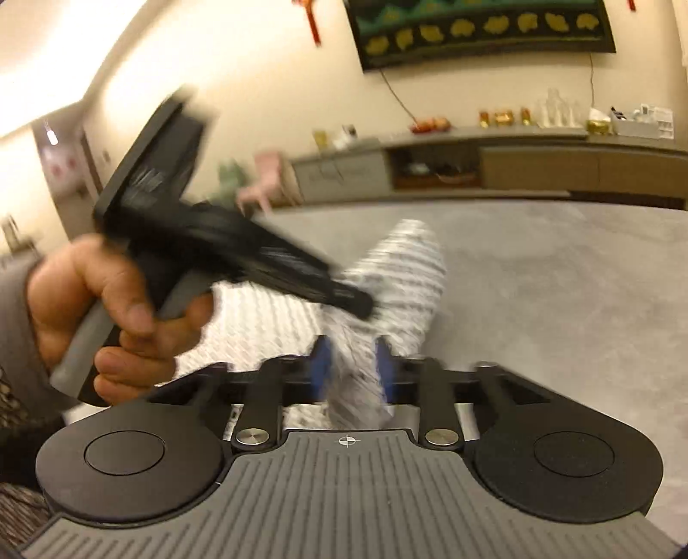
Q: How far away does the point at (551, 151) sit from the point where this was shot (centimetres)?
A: about 111.2 centimetres
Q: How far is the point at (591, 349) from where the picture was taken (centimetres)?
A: about 21.2 centimetres
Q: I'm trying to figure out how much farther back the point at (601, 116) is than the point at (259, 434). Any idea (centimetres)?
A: about 102.5 centimetres
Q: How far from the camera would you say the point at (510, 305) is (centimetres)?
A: about 29.4 centimetres
